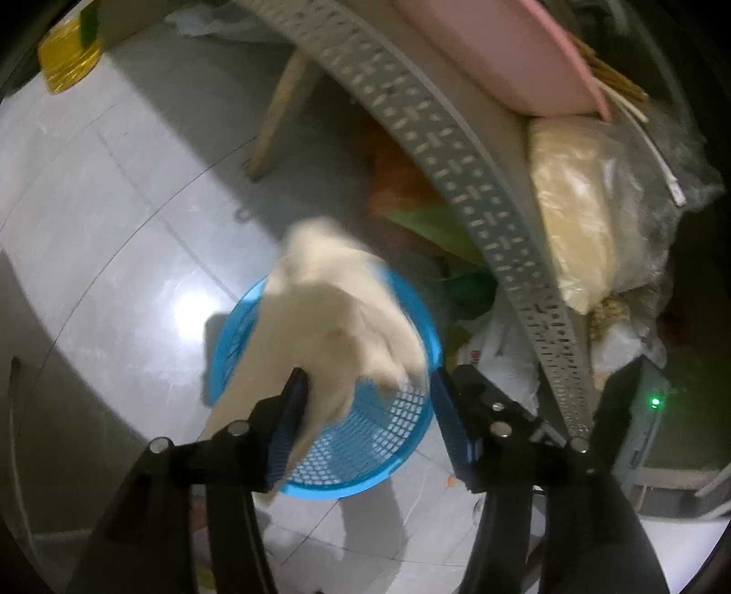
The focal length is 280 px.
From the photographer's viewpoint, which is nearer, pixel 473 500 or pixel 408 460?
pixel 408 460

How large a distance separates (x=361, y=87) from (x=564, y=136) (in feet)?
0.575

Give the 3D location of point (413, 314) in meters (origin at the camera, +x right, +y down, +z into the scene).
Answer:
(0.056, 0.007, 0.323)

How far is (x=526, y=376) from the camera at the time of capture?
17.03 inches

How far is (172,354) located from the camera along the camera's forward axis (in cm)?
35.4

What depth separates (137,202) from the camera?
32.1cm

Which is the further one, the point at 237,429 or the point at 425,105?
the point at 425,105

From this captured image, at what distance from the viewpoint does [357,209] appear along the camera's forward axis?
0.526m

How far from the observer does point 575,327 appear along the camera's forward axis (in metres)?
0.228

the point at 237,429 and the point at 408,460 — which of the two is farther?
the point at 408,460

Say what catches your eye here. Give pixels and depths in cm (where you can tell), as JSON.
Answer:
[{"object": "basket", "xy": [365, 438], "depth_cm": 32.9}, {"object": "crumpled beige paper wad", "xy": [338, 315]}]

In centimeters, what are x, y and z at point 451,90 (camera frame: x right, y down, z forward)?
(6.1, -15.5, 14.9)

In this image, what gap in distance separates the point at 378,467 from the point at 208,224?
16.89 inches

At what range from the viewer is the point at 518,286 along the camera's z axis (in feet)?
0.758

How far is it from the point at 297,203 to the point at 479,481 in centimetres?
49.1

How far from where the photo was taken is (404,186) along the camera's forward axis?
40.9 centimetres

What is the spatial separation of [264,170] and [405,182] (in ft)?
0.771

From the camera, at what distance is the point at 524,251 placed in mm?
201
